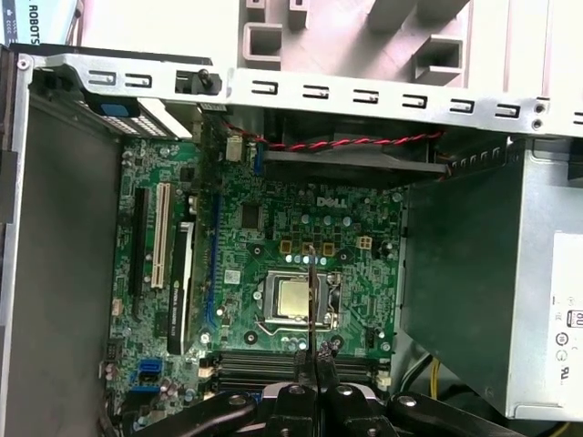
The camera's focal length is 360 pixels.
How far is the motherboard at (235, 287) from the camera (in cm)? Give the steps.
Real size ~ 24.2 cm
Edges: (114, 279), (395, 299)
Size in pixels = sqrt((395 - 114)**2 + (299 - 279)**2) = 282 px
Distance from the camera = focal length * real size / size in pixels = 360 * 24.2 / 282 = 30.9 cm
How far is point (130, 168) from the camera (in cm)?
30.3
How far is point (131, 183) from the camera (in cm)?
30.3
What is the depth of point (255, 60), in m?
0.282
